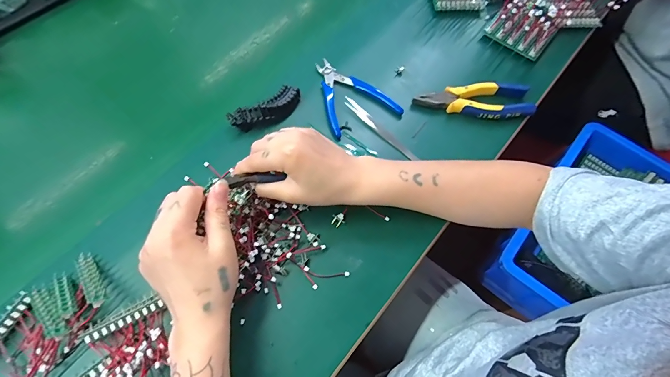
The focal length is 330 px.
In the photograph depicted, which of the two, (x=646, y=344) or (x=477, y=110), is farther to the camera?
(x=477, y=110)

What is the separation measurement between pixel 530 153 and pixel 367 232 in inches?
26.01

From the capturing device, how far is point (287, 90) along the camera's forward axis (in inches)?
16.83

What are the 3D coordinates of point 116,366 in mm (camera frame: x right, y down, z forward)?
(-197, 160, 296)

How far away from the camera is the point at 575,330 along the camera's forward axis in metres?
0.241

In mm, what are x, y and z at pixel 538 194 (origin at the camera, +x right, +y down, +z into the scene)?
(206, 6, 333)

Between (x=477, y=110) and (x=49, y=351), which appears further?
(x=477, y=110)

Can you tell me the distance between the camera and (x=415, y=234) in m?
0.373

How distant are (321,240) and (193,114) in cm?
69.4

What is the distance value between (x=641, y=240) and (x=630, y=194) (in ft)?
0.152

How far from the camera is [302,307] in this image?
34.3cm

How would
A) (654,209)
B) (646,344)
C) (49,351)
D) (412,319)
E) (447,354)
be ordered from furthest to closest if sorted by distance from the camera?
1. (412,319)
2. (447,354)
3. (49,351)
4. (654,209)
5. (646,344)

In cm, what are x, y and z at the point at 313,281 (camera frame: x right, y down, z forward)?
(-2.3, 10.0, 35.1)

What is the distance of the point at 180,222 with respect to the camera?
10.52 inches

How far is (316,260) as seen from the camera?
359 mm

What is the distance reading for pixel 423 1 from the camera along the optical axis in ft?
1.827

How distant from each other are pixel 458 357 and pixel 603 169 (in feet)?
1.912

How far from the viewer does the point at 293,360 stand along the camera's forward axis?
12.76 inches

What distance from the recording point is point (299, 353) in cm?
32.8

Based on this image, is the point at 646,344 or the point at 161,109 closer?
the point at 646,344

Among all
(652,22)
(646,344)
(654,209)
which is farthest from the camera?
(652,22)

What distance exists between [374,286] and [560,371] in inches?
6.75

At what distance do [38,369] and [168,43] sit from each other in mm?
725
